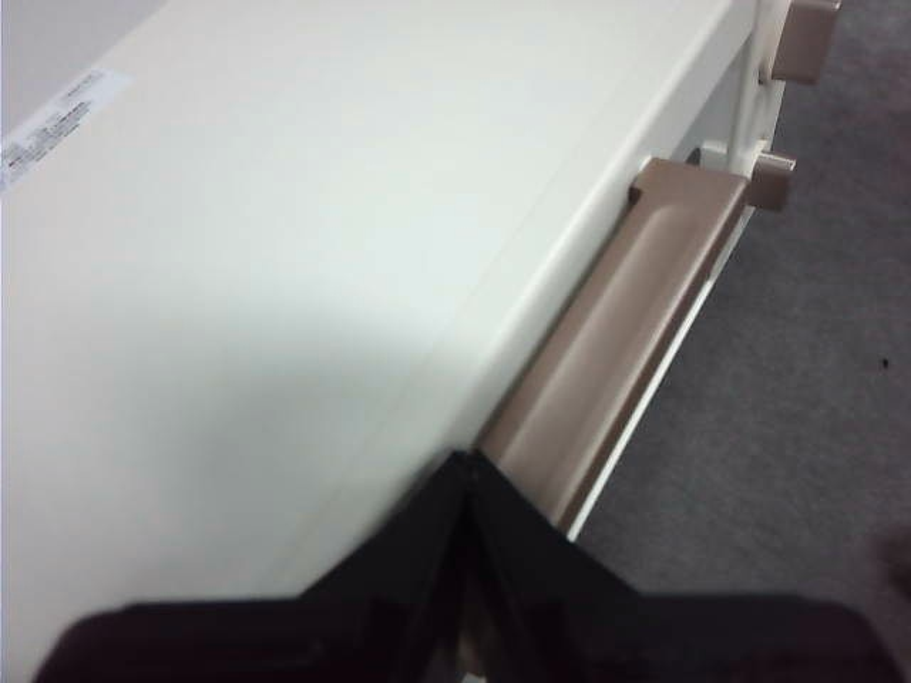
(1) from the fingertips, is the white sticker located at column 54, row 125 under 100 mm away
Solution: No.
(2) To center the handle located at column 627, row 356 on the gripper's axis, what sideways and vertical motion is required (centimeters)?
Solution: Go 3.3 cm right and 2.0 cm up.
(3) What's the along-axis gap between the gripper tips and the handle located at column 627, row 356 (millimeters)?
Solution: About 23 mm, forward only.
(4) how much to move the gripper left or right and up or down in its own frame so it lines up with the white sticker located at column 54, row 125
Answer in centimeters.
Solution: Shift 14.0 cm left and 6.3 cm up.
